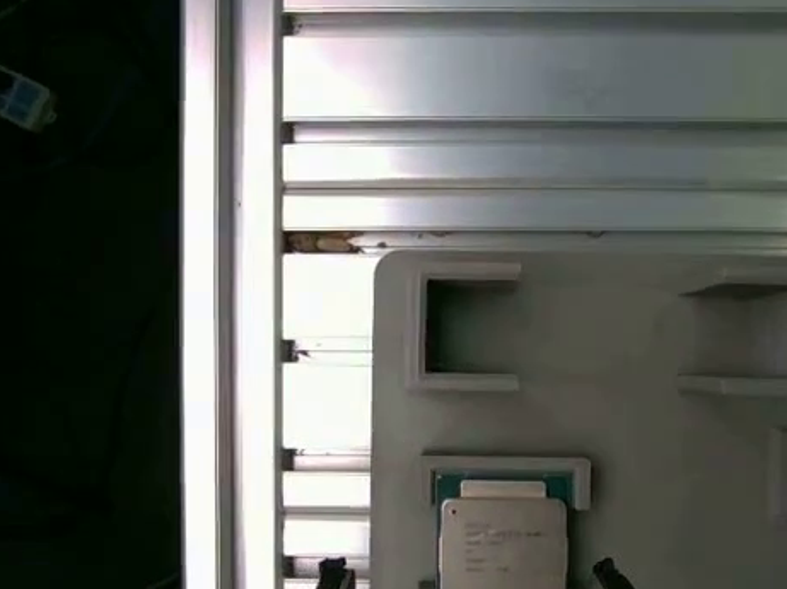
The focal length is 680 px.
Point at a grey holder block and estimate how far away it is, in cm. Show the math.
Position in the image: (760, 321)
Edge pixels: (755, 270), (755, 395)
Size in the image = 395 − 270 = 125 px
True size ≈ 3.9 cm
Depth = focal length × true size / size in the image = 680 × 3.9 / 125 = 21.2 cm
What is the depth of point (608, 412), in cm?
23.9
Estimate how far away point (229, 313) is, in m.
0.25
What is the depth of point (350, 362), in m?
0.25
